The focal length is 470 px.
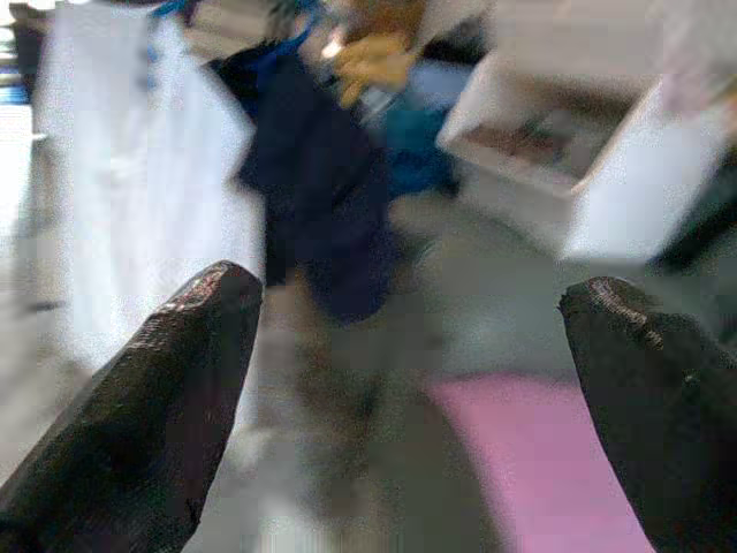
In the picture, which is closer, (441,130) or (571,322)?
(571,322)

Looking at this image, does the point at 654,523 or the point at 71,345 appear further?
the point at 71,345

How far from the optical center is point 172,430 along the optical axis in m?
0.063

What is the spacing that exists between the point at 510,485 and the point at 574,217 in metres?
0.492

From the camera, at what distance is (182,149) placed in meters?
0.682

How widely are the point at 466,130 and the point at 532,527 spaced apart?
2.505ft

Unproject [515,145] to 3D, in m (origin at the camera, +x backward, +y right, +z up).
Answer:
(-0.928, 0.291, 0.249)

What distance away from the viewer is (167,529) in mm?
65

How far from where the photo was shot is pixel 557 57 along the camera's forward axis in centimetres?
86.3

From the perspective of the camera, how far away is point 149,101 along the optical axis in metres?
0.683

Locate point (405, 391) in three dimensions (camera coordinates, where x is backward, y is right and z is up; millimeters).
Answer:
(-819, 64, -212)

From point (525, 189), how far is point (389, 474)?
585 mm

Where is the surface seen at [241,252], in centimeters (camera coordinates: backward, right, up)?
(-73.0, -20.0, 2.8)

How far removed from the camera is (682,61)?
737 millimetres

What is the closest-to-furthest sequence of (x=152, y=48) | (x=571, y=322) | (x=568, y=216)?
(x=571, y=322), (x=152, y=48), (x=568, y=216)

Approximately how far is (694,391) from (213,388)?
0.070 metres

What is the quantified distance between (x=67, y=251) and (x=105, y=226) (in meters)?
0.124

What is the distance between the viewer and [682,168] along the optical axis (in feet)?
2.904

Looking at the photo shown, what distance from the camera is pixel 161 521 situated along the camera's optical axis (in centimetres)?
6.4

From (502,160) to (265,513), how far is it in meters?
0.821

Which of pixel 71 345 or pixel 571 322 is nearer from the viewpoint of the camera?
pixel 571 322

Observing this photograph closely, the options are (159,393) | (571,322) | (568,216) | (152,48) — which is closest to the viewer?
(159,393)

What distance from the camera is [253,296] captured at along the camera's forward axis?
0.093m
